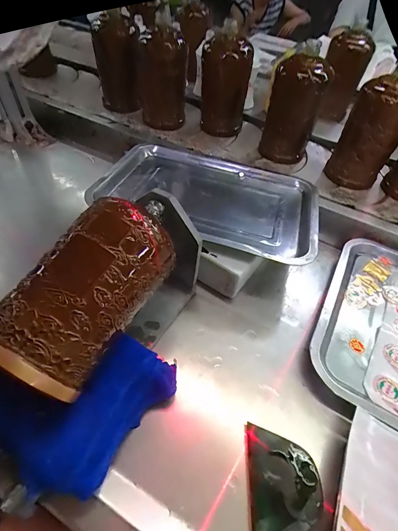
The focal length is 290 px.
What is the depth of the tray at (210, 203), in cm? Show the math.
Edges: (91, 185), (318, 251)
Real size ≈ 34.4 cm
Size in pixels = sqrt((318 - 91)^2 + (251 - 185)^2) = 236 px
Depth = focal length * real size / size in pixels = 290 * 34.4 / 236 = 42.3 cm
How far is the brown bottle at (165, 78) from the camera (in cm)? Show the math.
Edges: (162, 25), (162, 130)
Real size ≈ 20.0 cm
Size in pixels = 130 - 25 = 105 px
Depth = focal length * real size / size in pixels = 290 * 20.0 / 105 = 55.2 cm
